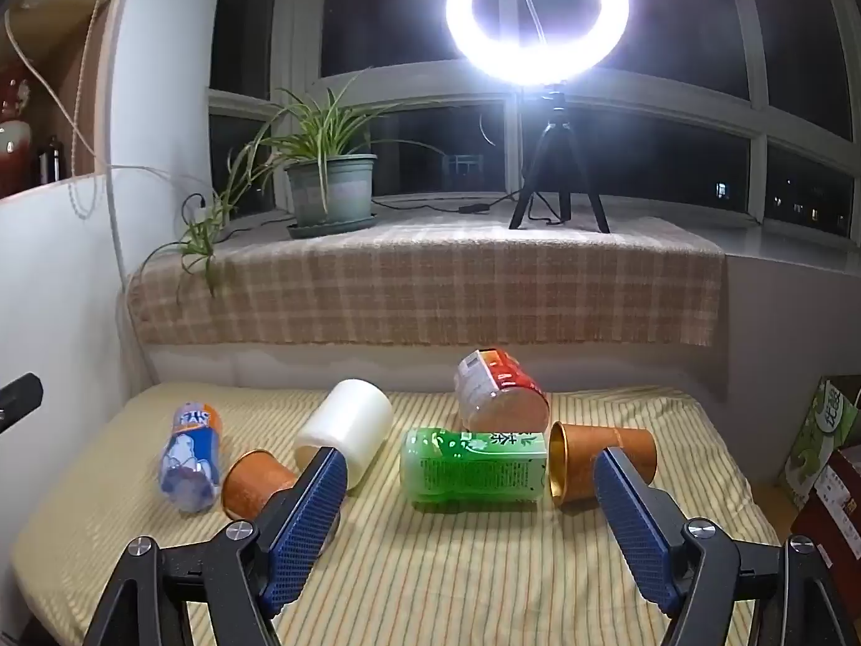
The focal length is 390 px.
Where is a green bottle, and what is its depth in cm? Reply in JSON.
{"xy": [503, 467], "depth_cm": 28.7}
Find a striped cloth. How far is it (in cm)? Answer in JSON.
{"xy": [503, 625], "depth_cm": 20.4}
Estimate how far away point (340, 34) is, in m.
0.861
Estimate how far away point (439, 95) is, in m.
0.937
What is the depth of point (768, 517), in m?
0.486
